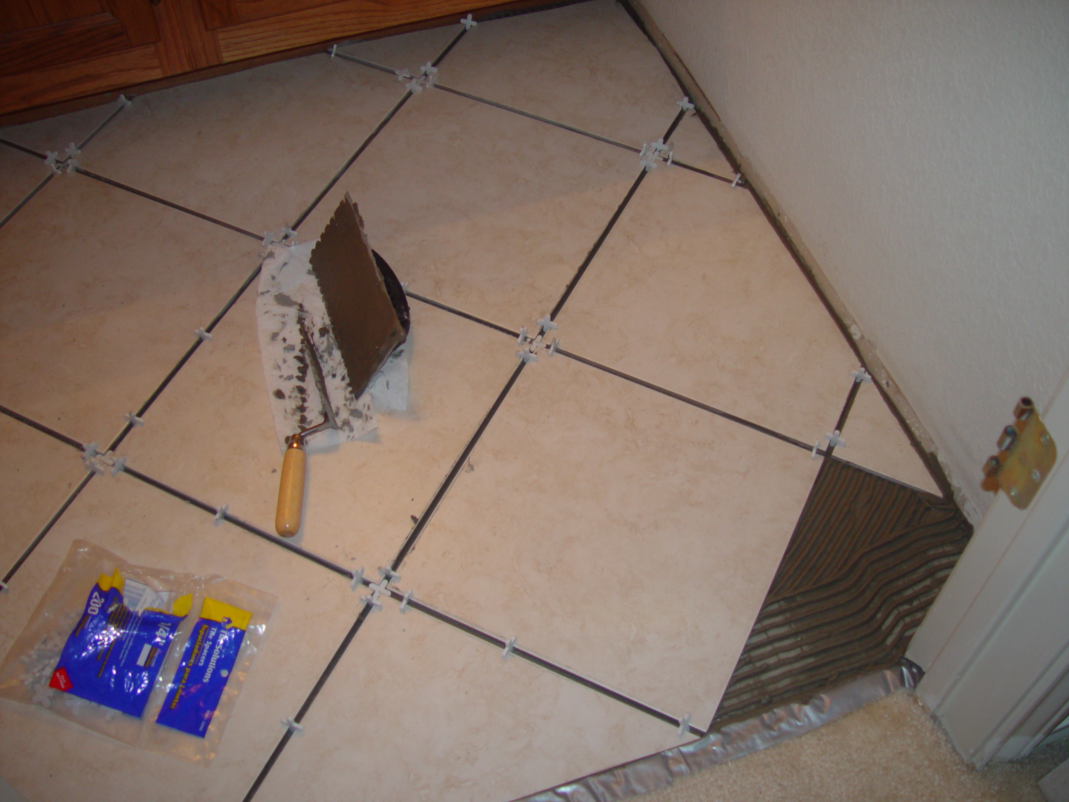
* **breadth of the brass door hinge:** 4.4 cm.
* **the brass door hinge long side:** 7.8 cm.
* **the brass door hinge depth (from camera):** 80.6 cm.
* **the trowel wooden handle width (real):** 2.7 cm.
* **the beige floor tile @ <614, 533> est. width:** 31.0 cm.
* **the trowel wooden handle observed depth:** 108.4 cm.
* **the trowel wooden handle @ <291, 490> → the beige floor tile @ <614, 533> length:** 34.1 cm.
